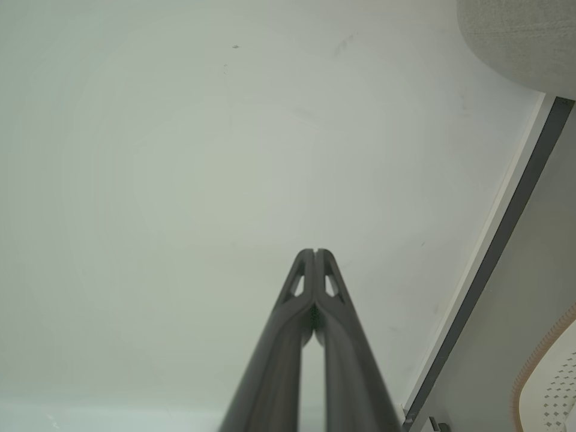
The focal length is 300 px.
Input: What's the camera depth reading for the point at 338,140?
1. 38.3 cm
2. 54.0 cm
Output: 2
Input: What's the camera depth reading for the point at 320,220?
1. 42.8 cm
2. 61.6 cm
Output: 2
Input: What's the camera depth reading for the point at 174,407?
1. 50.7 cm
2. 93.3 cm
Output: 2
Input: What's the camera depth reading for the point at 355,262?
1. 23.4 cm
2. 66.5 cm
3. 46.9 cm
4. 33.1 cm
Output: 2
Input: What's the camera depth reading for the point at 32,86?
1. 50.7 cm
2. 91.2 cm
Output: 1
